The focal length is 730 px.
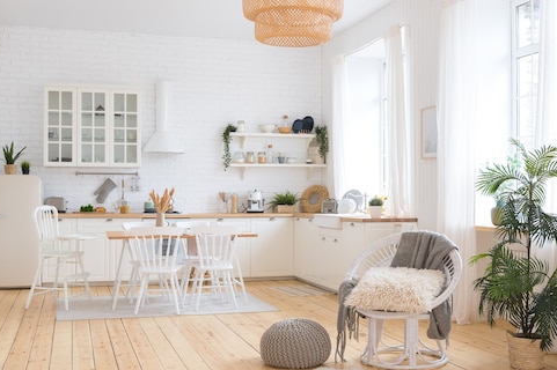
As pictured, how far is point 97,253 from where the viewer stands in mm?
8570

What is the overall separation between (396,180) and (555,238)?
2.88 m

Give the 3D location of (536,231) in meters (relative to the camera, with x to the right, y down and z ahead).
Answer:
(1.61, 0.29, 4.49)

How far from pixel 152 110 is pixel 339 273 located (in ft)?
11.2

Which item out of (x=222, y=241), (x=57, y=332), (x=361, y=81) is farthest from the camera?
(x=361, y=81)

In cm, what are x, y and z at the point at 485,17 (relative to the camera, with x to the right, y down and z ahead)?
(177, -143, 616)

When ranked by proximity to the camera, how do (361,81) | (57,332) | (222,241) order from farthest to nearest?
(361,81)
(222,241)
(57,332)

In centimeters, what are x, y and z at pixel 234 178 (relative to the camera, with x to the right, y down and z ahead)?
(-58, -8, 957)

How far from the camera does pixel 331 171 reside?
935cm

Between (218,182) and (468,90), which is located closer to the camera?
(468,90)

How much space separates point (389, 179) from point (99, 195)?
12.3 ft

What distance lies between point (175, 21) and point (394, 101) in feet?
9.53

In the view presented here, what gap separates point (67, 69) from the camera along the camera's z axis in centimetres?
906

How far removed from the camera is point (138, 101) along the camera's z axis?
8959mm

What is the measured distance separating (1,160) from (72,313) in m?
3.04

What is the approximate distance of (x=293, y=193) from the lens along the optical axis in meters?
9.76

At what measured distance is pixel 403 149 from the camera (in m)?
7.20

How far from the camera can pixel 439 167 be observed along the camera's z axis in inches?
249

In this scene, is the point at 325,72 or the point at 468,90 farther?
the point at 325,72

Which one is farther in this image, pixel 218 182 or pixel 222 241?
pixel 218 182

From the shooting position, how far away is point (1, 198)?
8.29 metres

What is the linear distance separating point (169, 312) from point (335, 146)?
3336 millimetres

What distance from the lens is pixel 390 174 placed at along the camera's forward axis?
7369 millimetres
